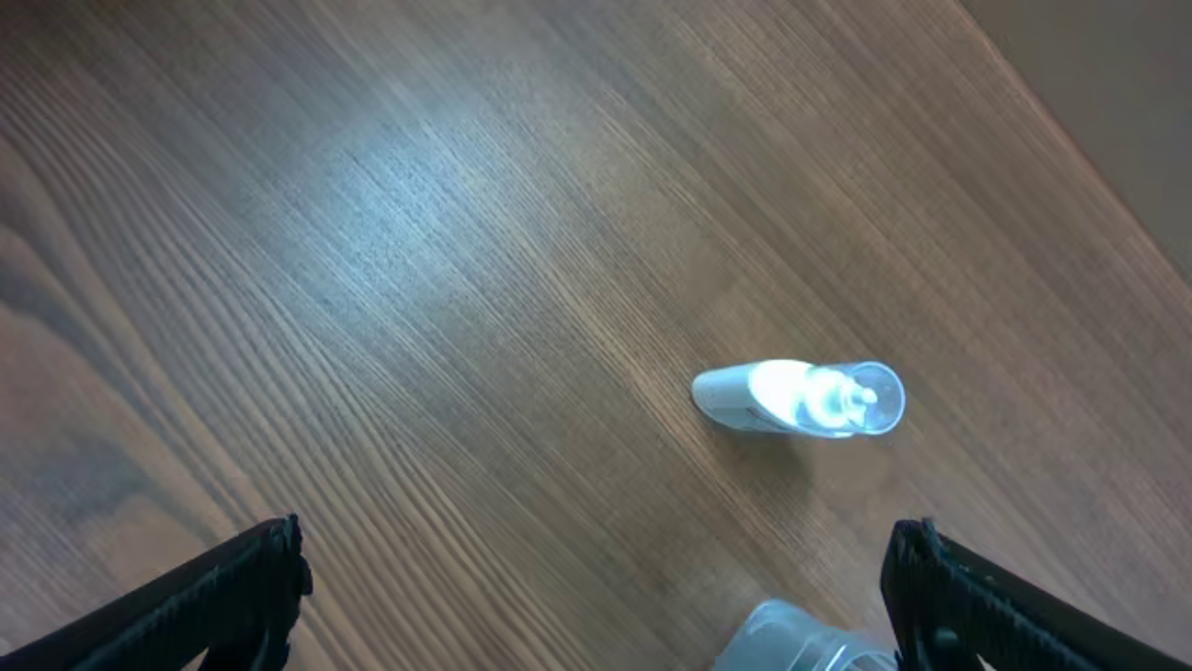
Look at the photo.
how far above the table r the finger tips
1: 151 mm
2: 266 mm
2
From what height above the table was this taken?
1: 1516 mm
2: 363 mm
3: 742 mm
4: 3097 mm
2
